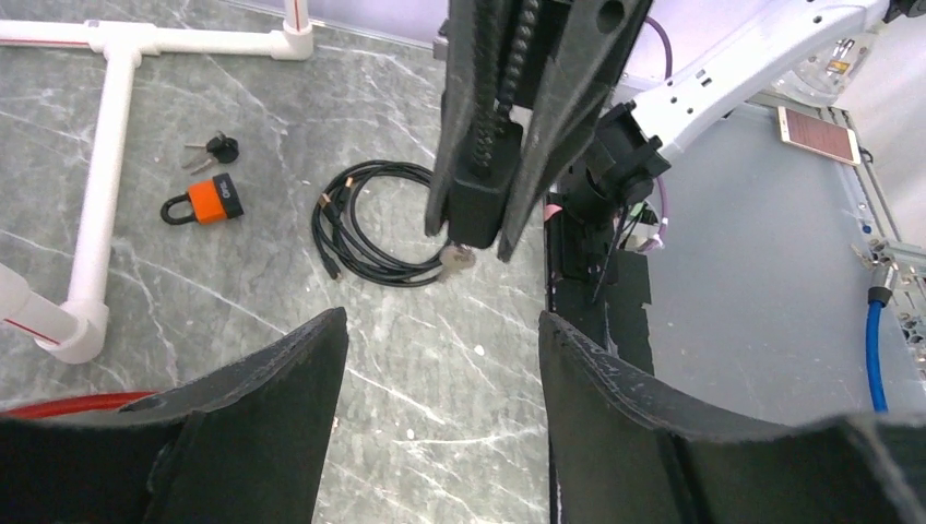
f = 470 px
The gripper's remaining advance to be level with the small orange padlock at (210, 195) is 10.4in.
Compared with the jaws, the small orange padlock at (210, 195) is off to the left.
